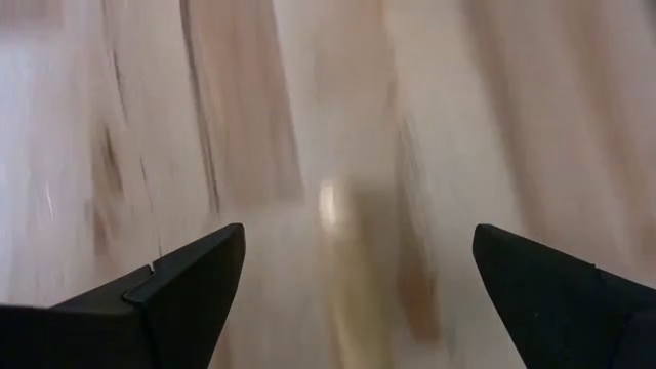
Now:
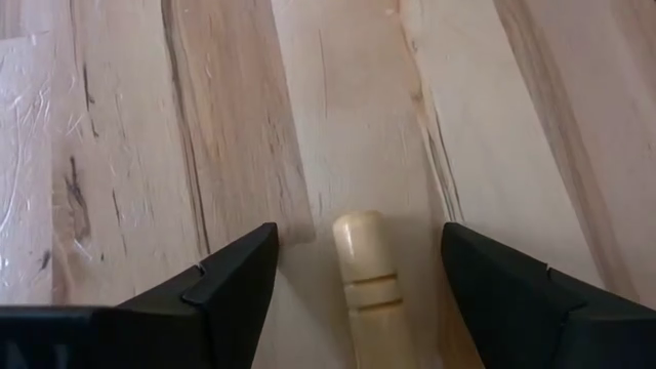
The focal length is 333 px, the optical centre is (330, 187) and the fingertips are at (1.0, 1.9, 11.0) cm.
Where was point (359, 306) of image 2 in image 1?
[335, 262]
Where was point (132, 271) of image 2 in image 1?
[157, 224]
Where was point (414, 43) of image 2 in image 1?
[392, 43]
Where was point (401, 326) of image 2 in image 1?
[366, 280]
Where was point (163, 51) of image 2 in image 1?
[182, 46]
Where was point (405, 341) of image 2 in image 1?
[369, 291]
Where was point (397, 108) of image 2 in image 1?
[376, 100]
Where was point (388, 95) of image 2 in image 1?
[370, 89]
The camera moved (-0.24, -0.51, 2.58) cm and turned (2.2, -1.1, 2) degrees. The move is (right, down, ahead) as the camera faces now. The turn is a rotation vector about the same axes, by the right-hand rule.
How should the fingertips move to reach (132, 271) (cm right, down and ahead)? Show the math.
In image 1: (157, 224)
Lens distortion: small
Without the rotation = (157, 224) rotated by (-2.2, 1.1, -2) degrees = (166, 242)
Parallax in x = 166 − 132 = 34 px
Pixels from centre = 166 − 330 = -164 px
Depth = (focal length × move right − pixels from centre × move ahead) / parallax = (333 × (-0.24) − (-164) × 2.58) / 34 = (-79.92 − (-423.12)) / 34 = 343.2 / 34 = 10.1 cm
Right of the camera = (x − centre x) × depth / focal length = (132 − 330) × 10.1 / 333 = -6.0 cm
Down from the camera = (y − centre y) × depth / focal length = (271 − 187) × 10.1 / 333 = 2.5 cm
Offset = (right, down, depth) − fingertips = (-6.0, 2.5, 10.1) − (1.0, 1.9, 11.0) = (-7.0, 0.6, -0.9) cm
Between the fingers? no
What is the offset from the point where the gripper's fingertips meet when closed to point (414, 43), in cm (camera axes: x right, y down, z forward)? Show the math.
In image 1: (392, 43)
Lens distortion: small
Without the rotation = (392, 43) rotated by (-2.2, 1.1, -2) degrees = (393, 55)
Parallax in x = 393 − 414 = -21 px
Pixels from centre = 393 − 330 = 63 px
Depth = (focal length × move right − pixels from centre × move ahead) / parallax = (333 × (-0.24) − 63 × 2.58) / (-21) = (-79.92 − 162.54) / (-21) = -242.46 / (-21) = 11.5 cm
Right of the camera = (x − centre x) × depth / focal length = (414 − 330) × 11.5 / 333 = 2.9 cm
Down from the camera = (y − centre y) × depth / focal length = (43 − 187) × 11.5 / 333 = -5.0 cm
Offset = (right, down, depth) − fingertips = (2.9, -5.0, 11.5) − (1.0, 1.9, 11.0) = (1.9, -6.9, 0.5) cm
Between the fingers? no
